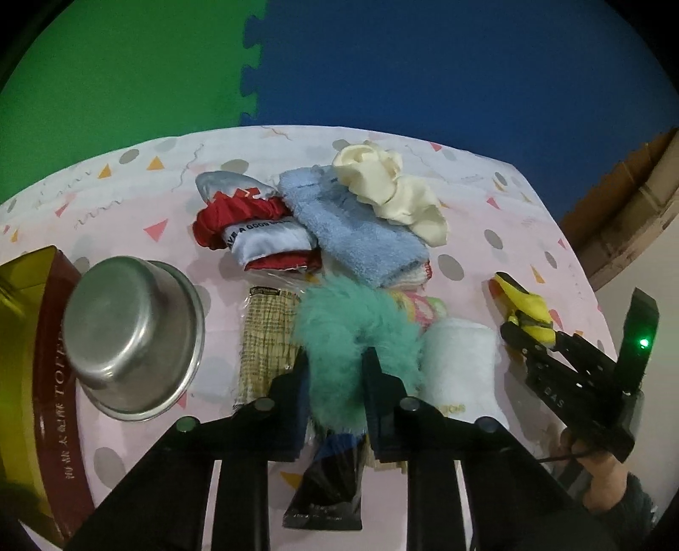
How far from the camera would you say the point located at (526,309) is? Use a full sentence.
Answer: Along the camera's viewing axis, the point located at (526,309) is 19.5 centimeters out.
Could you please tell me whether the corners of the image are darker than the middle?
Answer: Yes, the corners are noticeably darker than the middle.
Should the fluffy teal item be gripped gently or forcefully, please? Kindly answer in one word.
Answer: Gently
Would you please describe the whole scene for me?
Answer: A table with a patterned, pale pink covering holds a pile of cloths, a fluffy teal item, an upside-down metal bowl, some packets and part of an open box. Black gripper jaws reach in from the bottom, and a hand at the right holds another black gripper with a yellow item at its tip. Green and blue interlocking mats cover the floor beyond the table.
